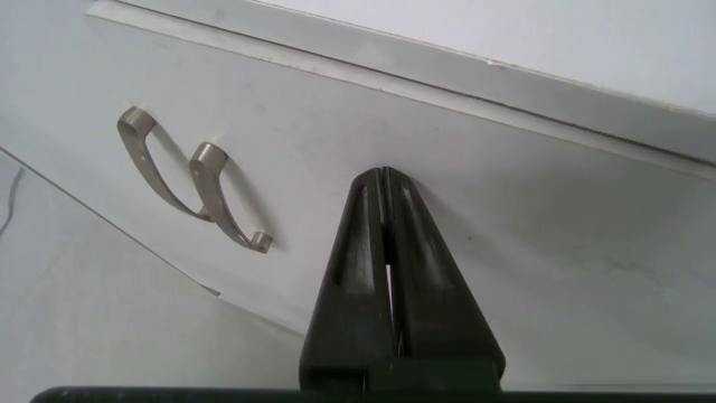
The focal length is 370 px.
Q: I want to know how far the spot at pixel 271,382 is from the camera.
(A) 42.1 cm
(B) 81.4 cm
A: B
